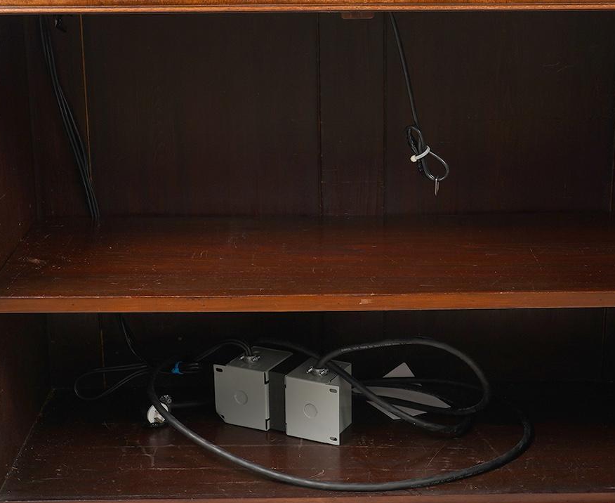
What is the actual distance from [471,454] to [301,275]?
41 centimetres

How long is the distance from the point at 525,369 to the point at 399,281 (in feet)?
1.81

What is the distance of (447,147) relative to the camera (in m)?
2.02

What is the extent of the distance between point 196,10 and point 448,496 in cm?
78

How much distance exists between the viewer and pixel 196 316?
212cm

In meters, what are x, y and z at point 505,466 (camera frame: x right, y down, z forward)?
(0.31, 0.33, 1.79)

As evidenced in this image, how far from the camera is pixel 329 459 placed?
1.82 meters

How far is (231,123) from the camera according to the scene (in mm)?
2021

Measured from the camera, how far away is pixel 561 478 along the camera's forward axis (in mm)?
1740

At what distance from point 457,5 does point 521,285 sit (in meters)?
0.41

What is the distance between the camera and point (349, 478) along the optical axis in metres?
1.76

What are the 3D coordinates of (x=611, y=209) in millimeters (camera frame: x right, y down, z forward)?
(541, -74, 2046)

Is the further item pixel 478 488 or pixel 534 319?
pixel 534 319

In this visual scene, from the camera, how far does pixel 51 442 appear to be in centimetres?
190

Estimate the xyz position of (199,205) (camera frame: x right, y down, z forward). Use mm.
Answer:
(-190, -81, 2054)

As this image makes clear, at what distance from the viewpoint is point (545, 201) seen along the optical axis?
80.5 inches

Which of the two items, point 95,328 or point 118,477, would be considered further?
point 95,328

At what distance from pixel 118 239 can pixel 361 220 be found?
0.42m

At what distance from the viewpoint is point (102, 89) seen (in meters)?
2.01

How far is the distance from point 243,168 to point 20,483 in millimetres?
658
